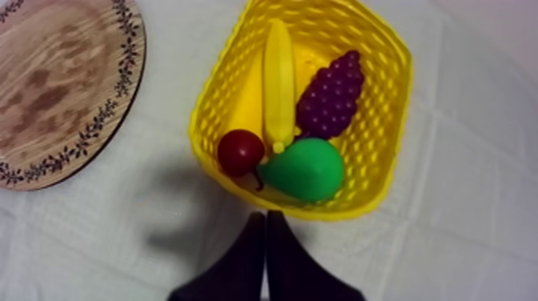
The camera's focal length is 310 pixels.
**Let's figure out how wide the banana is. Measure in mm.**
34 mm.

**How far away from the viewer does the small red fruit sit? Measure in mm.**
285 mm.

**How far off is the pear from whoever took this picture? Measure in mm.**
280 mm.

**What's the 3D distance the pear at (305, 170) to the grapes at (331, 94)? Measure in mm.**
93 mm.

